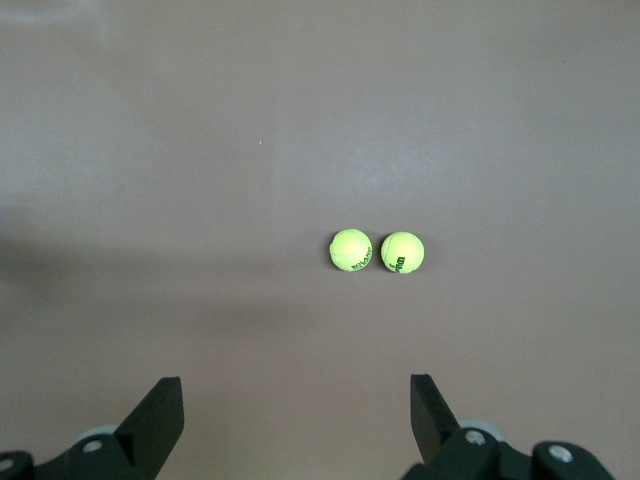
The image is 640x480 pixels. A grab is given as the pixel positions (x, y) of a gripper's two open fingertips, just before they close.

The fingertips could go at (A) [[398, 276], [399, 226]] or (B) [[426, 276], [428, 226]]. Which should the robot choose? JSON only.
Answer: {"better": "A", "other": "slips"}

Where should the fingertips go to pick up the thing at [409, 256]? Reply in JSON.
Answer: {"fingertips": [[385, 273], [416, 229]]}

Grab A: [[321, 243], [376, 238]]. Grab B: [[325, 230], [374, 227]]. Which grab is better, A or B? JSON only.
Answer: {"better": "A", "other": "slips"}

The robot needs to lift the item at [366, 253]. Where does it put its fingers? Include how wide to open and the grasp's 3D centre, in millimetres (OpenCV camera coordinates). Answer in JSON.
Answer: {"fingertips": [[326, 262], [373, 235]], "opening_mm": 85, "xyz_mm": [44, 12, 620]}

